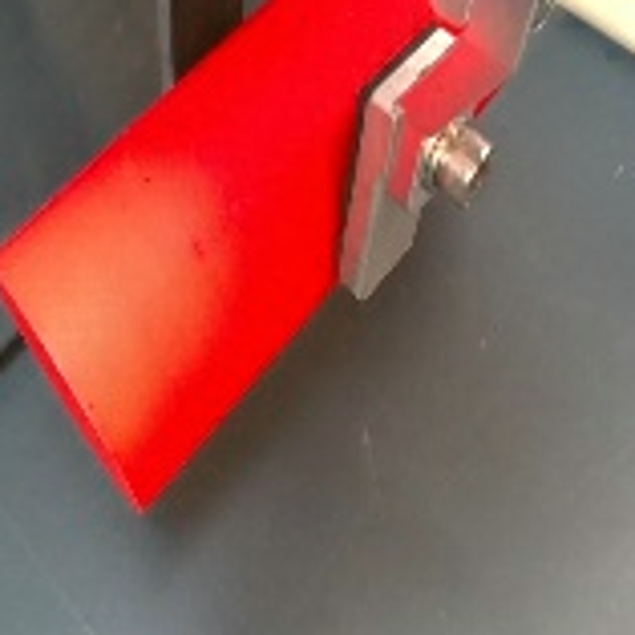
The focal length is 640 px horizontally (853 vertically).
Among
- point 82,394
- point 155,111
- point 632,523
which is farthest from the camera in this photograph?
point 632,523

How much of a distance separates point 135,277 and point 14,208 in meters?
0.073

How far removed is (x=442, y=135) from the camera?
11.8 cm

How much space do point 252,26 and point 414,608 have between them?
0.115 m

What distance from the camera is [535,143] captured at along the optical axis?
23.3 centimetres

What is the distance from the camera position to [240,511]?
0.170 m

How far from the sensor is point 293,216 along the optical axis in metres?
0.138

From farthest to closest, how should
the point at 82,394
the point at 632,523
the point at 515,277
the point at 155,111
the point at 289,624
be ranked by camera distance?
the point at 515,277 > the point at 632,523 > the point at 289,624 > the point at 155,111 > the point at 82,394

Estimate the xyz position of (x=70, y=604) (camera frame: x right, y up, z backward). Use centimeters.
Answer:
(-6.3, -5.5, -15.5)

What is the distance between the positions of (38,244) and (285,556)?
0.088 m

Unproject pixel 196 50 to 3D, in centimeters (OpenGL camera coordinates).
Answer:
(-3.0, 5.0, -15.5)

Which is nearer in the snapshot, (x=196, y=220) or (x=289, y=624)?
(x=196, y=220)

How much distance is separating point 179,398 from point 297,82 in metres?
0.058

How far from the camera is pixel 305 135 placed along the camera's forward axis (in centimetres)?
13.9

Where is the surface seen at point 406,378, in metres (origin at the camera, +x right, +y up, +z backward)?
(0.025, -0.013, -0.191)

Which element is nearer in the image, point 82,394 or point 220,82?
point 82,394

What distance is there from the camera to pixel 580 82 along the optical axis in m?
0.247

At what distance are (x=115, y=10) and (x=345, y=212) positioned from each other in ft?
0.304

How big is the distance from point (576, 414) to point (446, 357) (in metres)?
0.038

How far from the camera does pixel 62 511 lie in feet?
0.539

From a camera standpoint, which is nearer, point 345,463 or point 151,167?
point 151,167

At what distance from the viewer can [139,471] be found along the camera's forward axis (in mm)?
125

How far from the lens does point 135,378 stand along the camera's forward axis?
120mm
